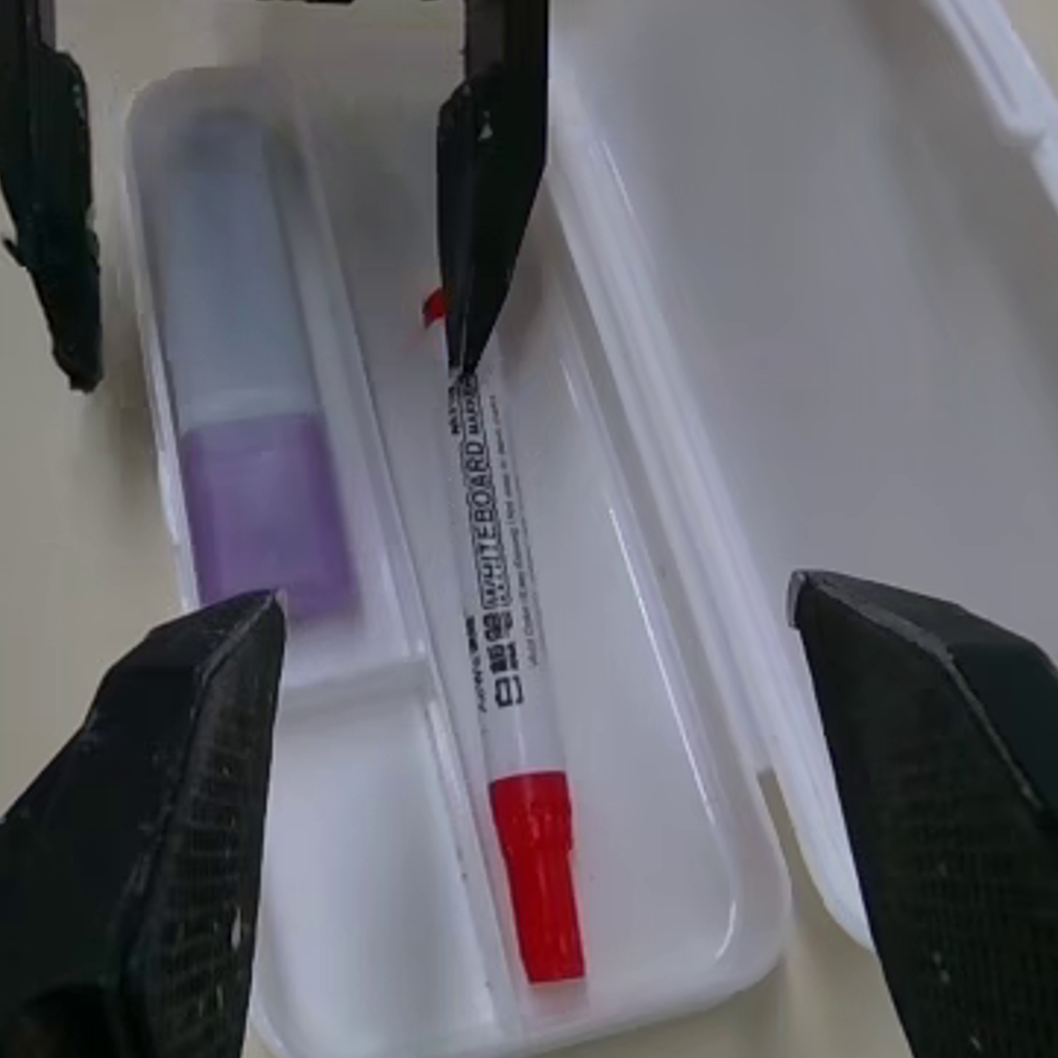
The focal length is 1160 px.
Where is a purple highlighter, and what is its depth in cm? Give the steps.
Pixel: (250, 426)
Endpoints: (170, 382), (308, 357)
Span in pixels = sqrt((308 - 170)^2 + (382 - 357)^2) = 140 px
Physical span: about 2.7 cm
Depth = focal length * physical span / span in pixels = 1160 * 2.7 / 140 = 22.4 cm
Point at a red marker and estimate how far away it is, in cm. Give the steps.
Pixel: (529, 795)
Endpoints: (465, 376), (558, 979)
Span in pixels = sqrt((558 - 465)^2 + (979 - 376)^2) = 610 px
Physical span: about 10.9 cm
Depth = focal length * physical span / span in pixels = 1160 * 10.9 / 610 = 20.7 cm
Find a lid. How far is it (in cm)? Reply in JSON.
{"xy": [907, 367], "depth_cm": 16.2}
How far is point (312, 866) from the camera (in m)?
0.20
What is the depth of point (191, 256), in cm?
22.6
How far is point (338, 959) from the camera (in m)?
0.19
